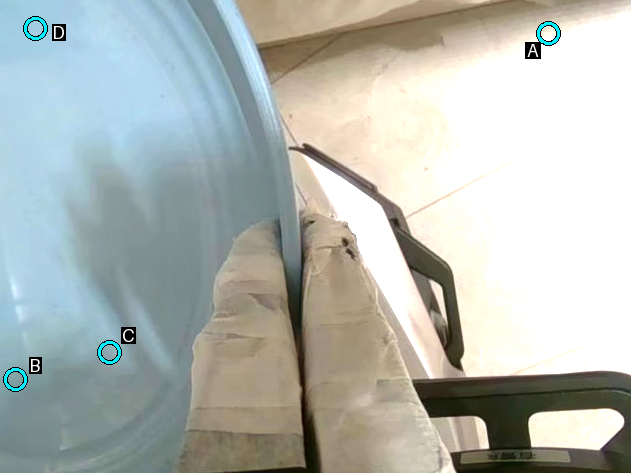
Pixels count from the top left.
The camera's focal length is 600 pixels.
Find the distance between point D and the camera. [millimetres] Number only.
155
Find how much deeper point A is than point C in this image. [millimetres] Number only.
809
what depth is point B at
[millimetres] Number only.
186
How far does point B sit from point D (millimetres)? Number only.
110
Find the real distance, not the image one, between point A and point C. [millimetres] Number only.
974
